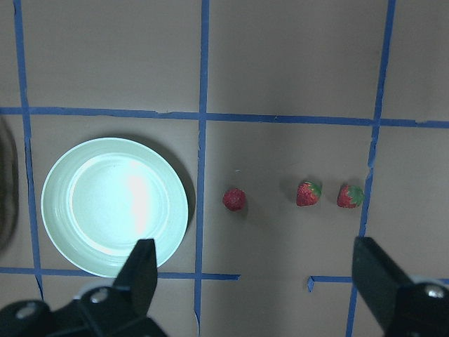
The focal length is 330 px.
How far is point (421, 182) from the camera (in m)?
0.465
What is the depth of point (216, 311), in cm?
50.0
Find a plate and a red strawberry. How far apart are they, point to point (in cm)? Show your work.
Plate: pixel (113, 193), depth: about 45.6 cm
Red strawberry: pixel (307, 194), depth: about 43.7 cm
Gap across the image: about 26.5 cm
Depth gap = 45.6 - 43.7 = 1.9 cm
Distance = sqrt(gap across the image^2 + depth gap^2) = sqrt(26.5^2 + 1.9^2) = 26.6 cm
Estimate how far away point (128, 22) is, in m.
0.418
